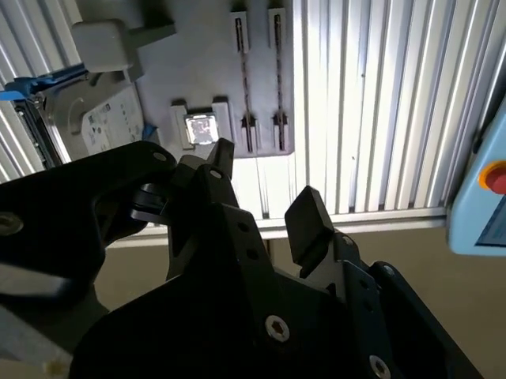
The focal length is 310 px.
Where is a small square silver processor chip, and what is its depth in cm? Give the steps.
Location: (201, 125)
Edge pixels: (186, 131), (217, 127)
Size in pixels = √((217 - 186)² + (131 - 127)²) = 31 px
Real size ≈ 3.5 cm
Depth = focal length × real size / size in pixels = 310 × 3.5 / 31 = 35.0 cm
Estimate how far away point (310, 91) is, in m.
0.344
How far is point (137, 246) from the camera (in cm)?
48.8
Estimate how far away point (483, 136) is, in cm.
34.8
